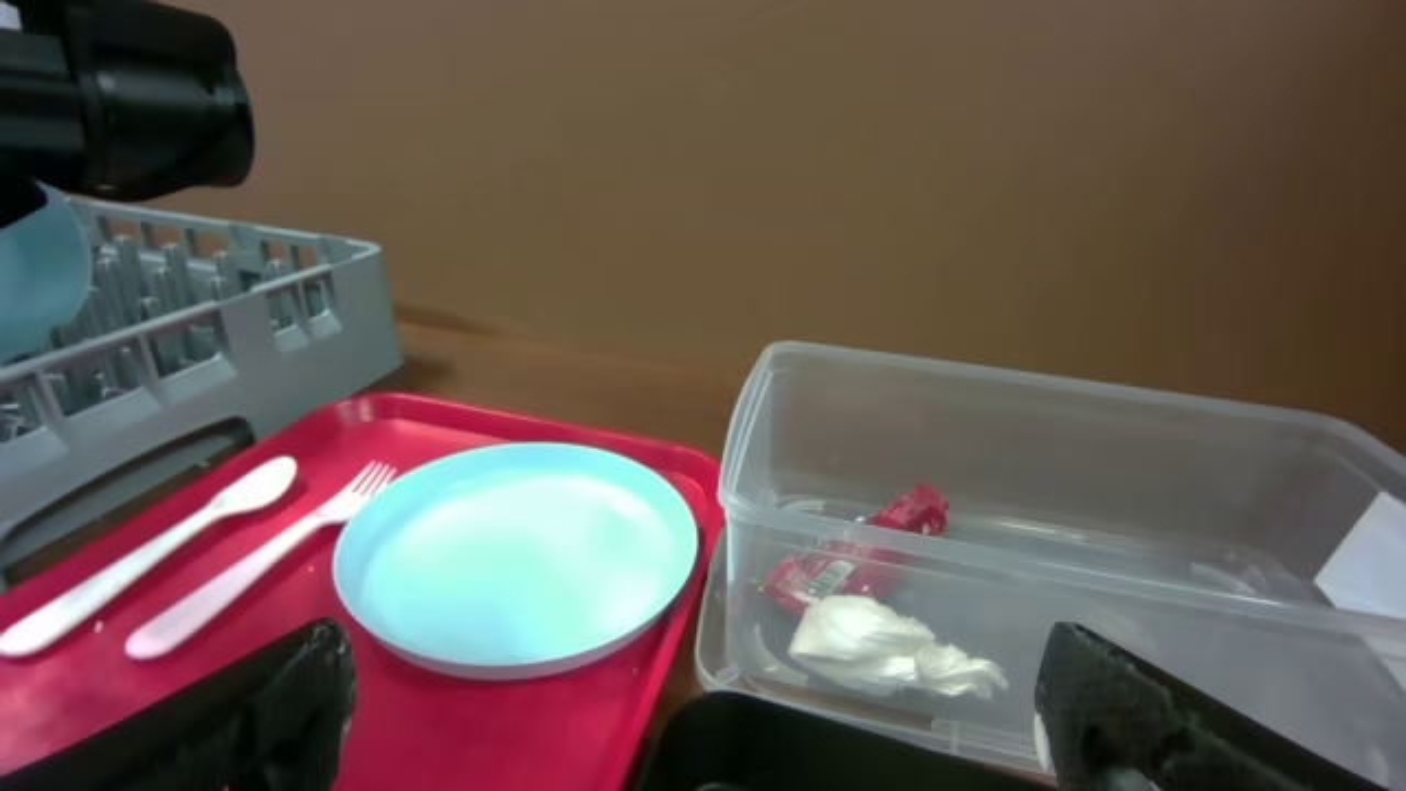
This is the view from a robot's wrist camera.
Can you estimate how long the white tissue is?
(A) 13 cm
(B) 4 cm
(C) 7 cm

(C) 7 cm

